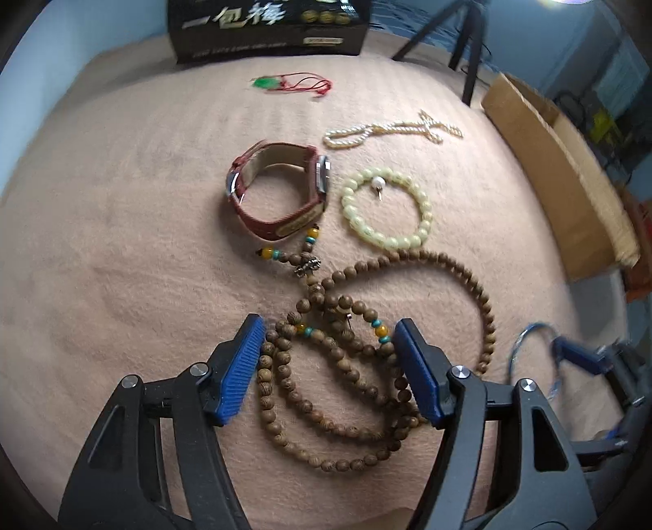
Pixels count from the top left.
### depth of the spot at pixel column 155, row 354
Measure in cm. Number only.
9.9

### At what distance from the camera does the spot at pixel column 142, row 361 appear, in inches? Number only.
3.8

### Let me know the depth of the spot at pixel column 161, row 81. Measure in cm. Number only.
18.5

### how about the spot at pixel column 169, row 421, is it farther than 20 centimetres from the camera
Nope.

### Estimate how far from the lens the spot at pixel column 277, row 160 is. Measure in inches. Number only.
5.7

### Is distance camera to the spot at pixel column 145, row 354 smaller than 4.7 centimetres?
Nope.

